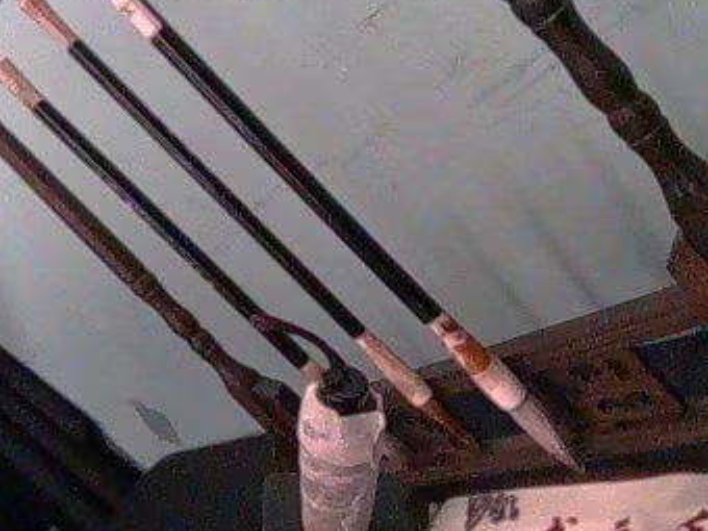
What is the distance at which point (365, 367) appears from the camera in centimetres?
57.8

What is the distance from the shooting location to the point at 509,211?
1.378 feet

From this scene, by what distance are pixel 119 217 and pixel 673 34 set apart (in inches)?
16.23

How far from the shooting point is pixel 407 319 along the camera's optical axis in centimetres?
52.0

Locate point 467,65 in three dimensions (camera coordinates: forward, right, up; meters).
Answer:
(0.368, 0.050, 0.090)

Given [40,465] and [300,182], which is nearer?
[300,182]

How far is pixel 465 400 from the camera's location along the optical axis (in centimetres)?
33.3

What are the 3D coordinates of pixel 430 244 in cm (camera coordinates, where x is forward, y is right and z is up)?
(46.6, 4.2, 1.2)

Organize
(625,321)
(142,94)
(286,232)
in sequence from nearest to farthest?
(625,321) < (142,94) < (286,232)

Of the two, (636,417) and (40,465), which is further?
(40,465)

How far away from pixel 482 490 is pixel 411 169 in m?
0.172

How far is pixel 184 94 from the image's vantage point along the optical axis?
47.0 centimetres

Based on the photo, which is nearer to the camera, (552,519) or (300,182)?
(300,182)

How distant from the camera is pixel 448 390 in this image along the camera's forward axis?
329 mm

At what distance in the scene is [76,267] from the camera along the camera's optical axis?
0.712 metres

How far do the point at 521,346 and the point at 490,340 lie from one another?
20.7 cm

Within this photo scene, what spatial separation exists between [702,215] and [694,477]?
158 mm

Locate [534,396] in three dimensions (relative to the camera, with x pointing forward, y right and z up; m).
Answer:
(0.305, 0.065, -0.047)

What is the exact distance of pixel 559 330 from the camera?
0.937ft

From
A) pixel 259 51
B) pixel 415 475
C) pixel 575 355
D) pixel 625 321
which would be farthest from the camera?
pixel 259 51

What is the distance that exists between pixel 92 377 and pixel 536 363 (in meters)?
0.680

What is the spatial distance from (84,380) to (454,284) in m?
0.557

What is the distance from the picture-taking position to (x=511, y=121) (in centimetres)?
38.0
